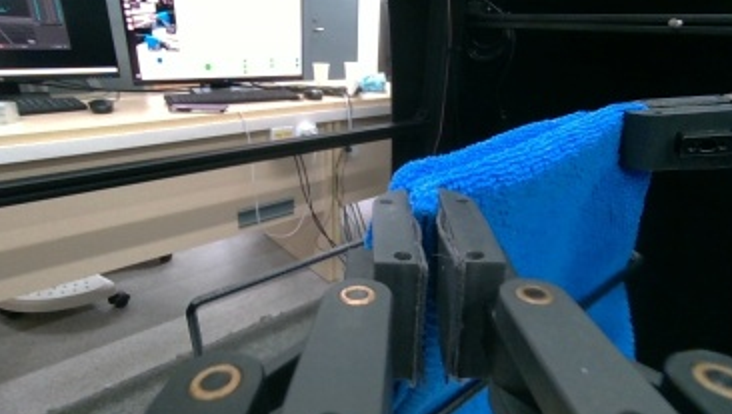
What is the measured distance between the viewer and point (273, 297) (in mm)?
1694

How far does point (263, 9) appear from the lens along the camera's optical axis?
1.594 metres

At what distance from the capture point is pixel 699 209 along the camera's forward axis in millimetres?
1001

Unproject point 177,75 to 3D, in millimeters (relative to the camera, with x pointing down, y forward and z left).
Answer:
(-457, 1507, 653)

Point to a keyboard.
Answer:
(233,97)

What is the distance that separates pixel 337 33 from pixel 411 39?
3985 millimetres

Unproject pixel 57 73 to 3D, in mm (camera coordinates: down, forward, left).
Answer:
(-412, 1341, 948)

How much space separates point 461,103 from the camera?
1407 millimetres

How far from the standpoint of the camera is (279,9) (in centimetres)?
163.0

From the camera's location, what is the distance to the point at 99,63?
1.392m

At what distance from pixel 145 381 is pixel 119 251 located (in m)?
0.393

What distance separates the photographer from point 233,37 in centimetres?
156.7

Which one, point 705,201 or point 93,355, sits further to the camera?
point 93,355

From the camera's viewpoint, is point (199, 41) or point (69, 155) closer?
point (69, 155)

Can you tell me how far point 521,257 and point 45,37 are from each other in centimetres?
161.2

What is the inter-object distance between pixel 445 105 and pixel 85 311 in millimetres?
1456

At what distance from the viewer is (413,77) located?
1.365 m

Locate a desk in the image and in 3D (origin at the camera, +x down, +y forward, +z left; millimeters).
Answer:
[155,125], at (-223, 1185, 572)
